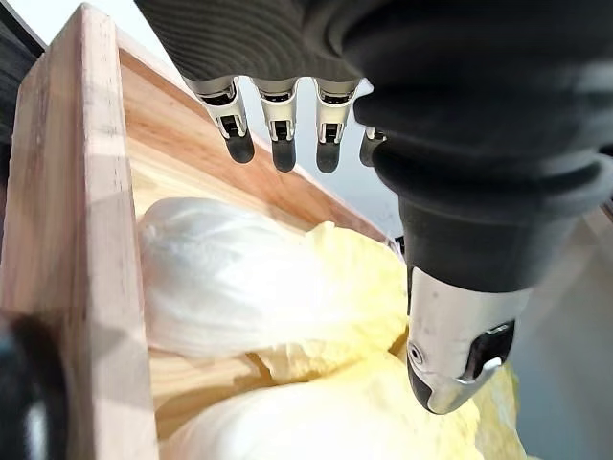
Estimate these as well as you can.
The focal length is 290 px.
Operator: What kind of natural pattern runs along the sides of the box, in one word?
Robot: Grain
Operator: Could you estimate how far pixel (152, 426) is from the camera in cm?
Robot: About 7.9 centimetres from the camera.
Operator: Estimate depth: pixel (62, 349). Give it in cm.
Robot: Roughly 8.1 centimetres from the viewpoint.
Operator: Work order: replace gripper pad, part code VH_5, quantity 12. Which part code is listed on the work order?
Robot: The part code listed is VH_5.
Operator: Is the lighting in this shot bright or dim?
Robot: Bright, with some overexposed areas
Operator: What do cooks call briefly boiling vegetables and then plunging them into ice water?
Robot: Blanching
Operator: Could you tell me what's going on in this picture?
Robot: A black and silver robotic hand is positioned over a wooden box holding pale, leafy vegetables that look like napa cabbages.
